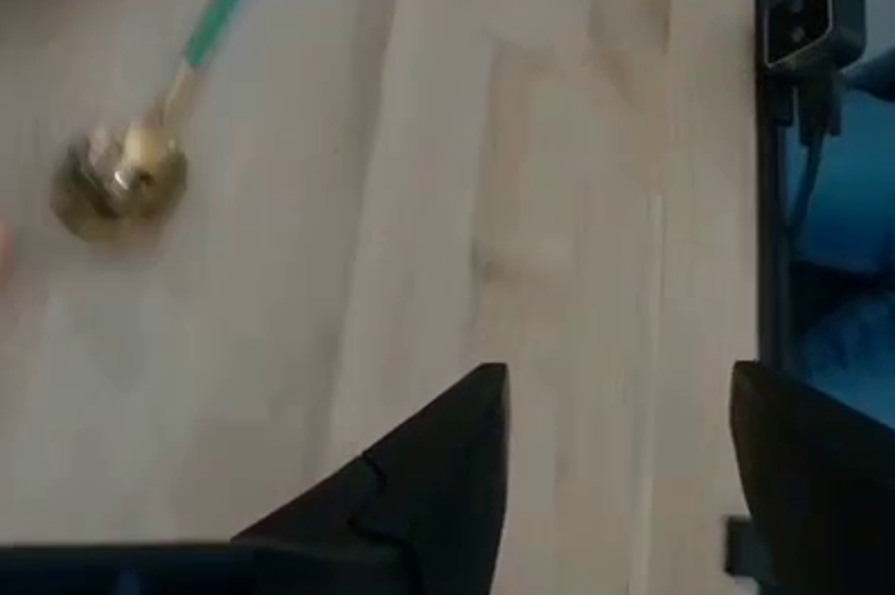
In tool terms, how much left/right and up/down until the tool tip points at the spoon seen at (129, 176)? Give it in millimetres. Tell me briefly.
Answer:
About 150 millimetres to the left and 6 millimetres up.
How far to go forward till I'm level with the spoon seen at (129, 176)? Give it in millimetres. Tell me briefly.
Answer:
135 millimetres in the pointing direction.
